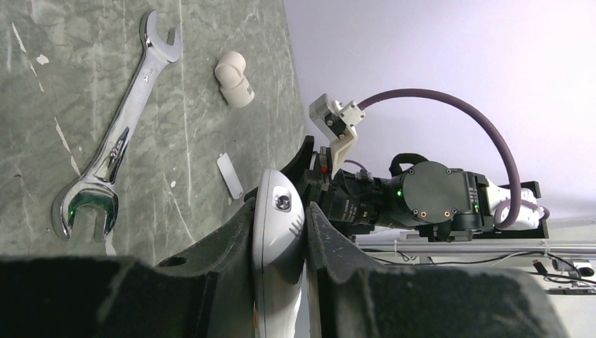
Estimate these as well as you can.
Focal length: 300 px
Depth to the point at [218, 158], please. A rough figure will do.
15 inches.
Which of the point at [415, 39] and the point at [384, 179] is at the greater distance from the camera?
The point at [415, 39].
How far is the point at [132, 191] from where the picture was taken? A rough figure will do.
10 inches.
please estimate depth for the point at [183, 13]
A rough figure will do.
13 inches.
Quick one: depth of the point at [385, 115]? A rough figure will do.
30 inches.
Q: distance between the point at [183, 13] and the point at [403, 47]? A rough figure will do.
20 inches.
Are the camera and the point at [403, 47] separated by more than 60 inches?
No.
